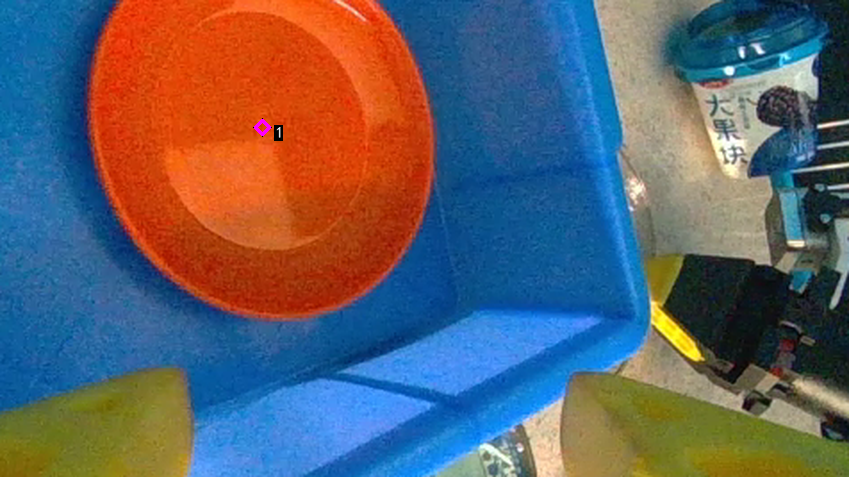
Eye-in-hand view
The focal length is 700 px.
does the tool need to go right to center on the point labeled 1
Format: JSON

{"value": false}

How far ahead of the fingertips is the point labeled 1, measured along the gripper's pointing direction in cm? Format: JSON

{"value_cm": 18.8}

